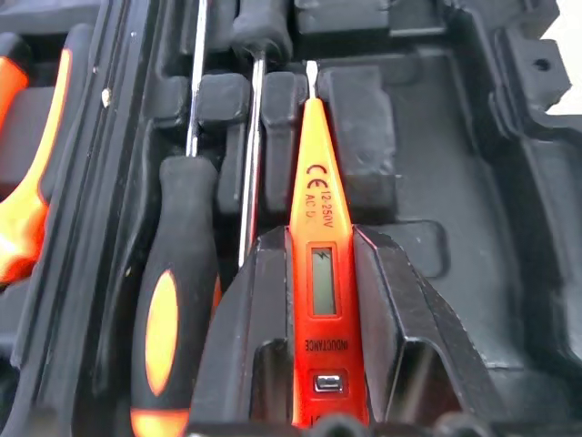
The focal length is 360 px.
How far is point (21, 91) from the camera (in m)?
0.139
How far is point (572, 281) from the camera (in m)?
0.090
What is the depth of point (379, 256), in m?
0.076
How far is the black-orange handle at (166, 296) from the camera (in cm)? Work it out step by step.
True span ≈ 2.1 cm
Edges: (140, 292), (212, 304)
Apparent span = sqrt((212 - 140)^2 + (304 - 292)^2) = 73 px
Distance = focal length * true span / apparent span = 360 * 2.1 / 73 = 10.4 cm
